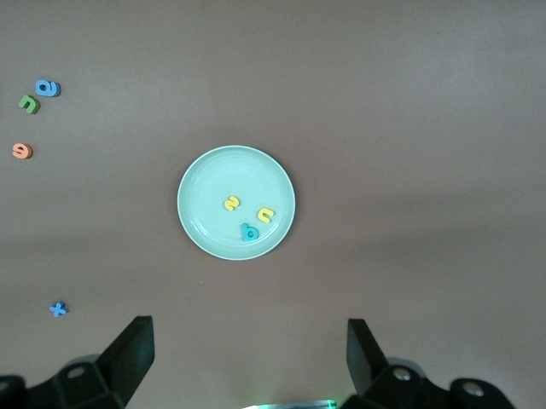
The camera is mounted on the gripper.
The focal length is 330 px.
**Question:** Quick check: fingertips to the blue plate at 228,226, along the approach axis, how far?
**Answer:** It's 42.4 centimetres.

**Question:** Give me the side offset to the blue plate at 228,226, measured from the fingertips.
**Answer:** It's 6.8 centimetres left.

